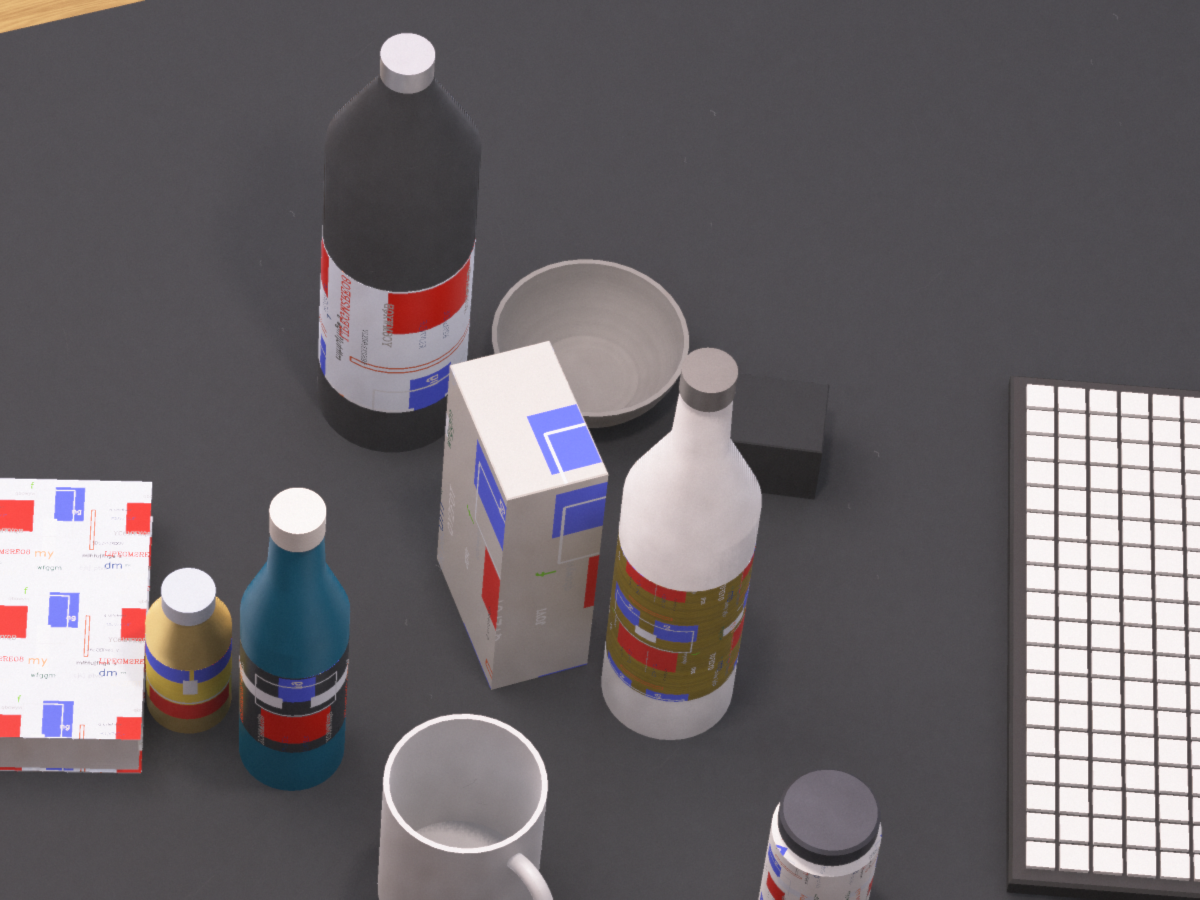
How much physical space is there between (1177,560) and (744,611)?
11.51 inches

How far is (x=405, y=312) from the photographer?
2.843 metres

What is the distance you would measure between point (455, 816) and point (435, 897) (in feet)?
0.322

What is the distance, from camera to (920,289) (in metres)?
3.051

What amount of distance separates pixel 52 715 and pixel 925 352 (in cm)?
59.5

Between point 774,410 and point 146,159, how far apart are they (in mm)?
438

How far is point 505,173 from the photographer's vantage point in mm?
3084

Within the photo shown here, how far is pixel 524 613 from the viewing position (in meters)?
2.804

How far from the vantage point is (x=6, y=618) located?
2.823m

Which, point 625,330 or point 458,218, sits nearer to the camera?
point 458,218

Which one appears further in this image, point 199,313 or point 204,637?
point 199,313

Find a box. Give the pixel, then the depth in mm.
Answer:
(520, 514), 2722 mm

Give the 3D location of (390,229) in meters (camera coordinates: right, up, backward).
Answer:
(-0.117, 0.123, -2.782)

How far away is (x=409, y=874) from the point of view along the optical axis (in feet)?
8.862

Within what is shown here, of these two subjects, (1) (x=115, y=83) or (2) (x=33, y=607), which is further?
(1) (x=115, y=83)

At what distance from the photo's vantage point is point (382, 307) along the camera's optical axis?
284.0cm

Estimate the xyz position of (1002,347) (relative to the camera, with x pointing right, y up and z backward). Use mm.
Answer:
(245, 62, -3029)

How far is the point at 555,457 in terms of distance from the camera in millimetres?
2724
